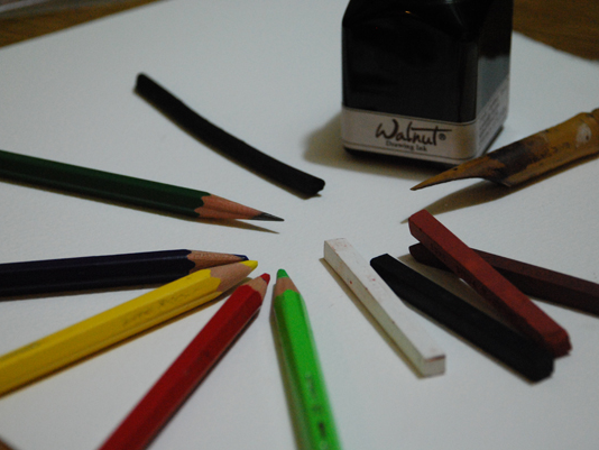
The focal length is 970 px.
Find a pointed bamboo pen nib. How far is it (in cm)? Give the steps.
Pixel: (464, 172)
Endpoints: (411, 189), (498, 164)
Apparent span = √((498 - 411)² + (189 - 164)²) = 91 px
Physical span ≈ 2.5 cm
Depth = focal length × physical span / apparent span = 970 × 2.5 / 91 = 26.6 cm
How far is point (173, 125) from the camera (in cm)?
33.1
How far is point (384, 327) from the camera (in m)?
0.228
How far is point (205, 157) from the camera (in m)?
0.306
